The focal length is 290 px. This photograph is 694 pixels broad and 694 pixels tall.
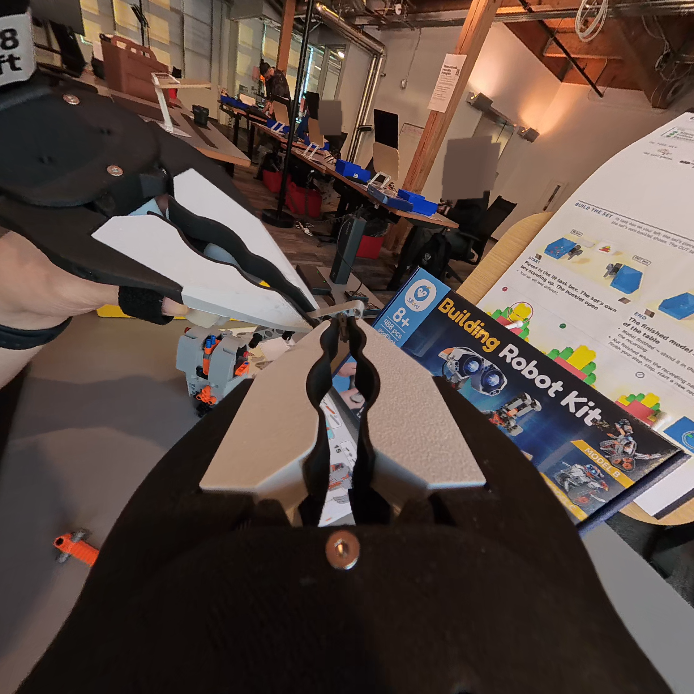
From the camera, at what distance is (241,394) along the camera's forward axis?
89 mm

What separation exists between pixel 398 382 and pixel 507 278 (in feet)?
1.285

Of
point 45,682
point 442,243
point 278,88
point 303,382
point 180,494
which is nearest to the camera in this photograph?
point 45,682

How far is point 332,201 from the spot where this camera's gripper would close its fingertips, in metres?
4.768

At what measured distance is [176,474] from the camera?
6.7cm

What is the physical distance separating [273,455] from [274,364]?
0.038 m

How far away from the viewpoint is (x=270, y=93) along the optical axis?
4.188 metres

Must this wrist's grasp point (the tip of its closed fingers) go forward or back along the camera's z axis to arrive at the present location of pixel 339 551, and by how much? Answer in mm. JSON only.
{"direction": "back", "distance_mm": 101}

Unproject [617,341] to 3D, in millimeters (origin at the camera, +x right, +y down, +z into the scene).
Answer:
(299, -7, 322)

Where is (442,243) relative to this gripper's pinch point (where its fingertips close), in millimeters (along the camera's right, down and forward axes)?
(841, -903, 2413)

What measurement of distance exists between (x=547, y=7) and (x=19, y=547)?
6.582 m

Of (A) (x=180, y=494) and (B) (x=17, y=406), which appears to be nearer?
(A) (x=180, y=494)

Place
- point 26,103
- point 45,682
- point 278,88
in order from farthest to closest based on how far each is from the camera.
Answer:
point 278,88 > point 26,103 > point 45,682

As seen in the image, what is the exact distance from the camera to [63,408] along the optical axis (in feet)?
1.096

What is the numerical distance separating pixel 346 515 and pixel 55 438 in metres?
0.324

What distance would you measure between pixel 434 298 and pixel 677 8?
4.938 meters

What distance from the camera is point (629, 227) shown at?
1.082ft

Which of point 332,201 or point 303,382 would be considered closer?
point 303,382

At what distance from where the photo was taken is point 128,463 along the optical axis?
311mm

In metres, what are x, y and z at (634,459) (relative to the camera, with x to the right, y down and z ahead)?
(0.243, 0.095, 0.247)

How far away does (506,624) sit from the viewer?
0.138ft

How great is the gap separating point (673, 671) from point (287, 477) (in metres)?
0.542

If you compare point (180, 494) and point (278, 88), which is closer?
point (180, 494)

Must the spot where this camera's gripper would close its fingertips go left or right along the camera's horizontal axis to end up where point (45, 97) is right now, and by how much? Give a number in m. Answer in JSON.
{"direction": "left", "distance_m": 0.133}

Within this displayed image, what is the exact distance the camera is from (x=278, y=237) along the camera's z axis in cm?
299.1

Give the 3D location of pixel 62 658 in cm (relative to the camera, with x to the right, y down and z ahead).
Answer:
(-4.1, 4.5, 4.2)

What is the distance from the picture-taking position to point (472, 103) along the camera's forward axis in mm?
4973
